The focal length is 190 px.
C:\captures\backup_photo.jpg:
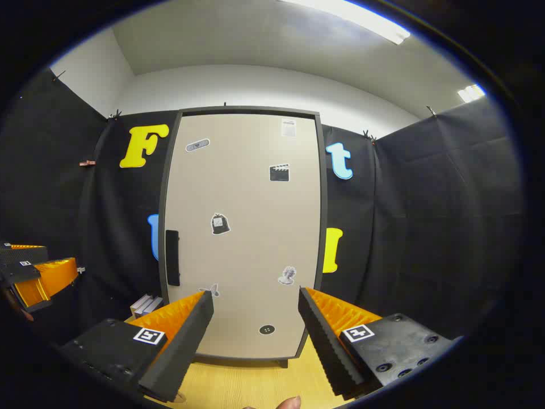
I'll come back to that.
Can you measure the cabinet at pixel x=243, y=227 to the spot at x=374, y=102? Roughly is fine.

about 163 cm

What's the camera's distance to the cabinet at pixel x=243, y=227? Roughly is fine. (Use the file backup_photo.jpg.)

about 35 cm

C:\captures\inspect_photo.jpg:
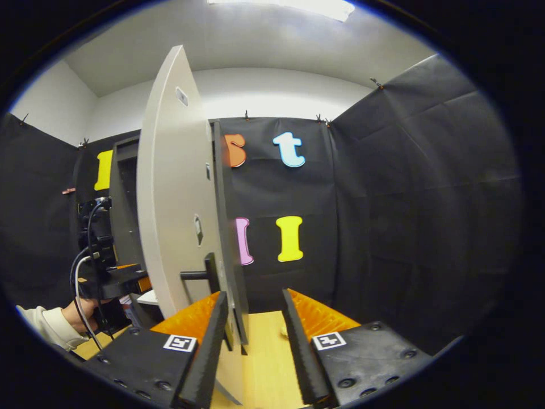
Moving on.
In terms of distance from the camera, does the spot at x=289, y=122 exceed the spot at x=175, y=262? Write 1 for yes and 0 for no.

1

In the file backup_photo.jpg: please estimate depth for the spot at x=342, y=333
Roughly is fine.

about 7 cm

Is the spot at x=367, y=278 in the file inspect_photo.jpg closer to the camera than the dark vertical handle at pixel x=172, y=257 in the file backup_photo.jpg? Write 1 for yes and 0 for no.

0

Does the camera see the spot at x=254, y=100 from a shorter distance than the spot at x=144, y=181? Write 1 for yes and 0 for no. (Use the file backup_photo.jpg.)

0

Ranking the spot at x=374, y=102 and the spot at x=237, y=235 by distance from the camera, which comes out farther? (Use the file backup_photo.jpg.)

the spot at x=374, y=102

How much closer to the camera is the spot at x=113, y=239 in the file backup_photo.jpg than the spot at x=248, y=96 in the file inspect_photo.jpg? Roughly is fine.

33 cm

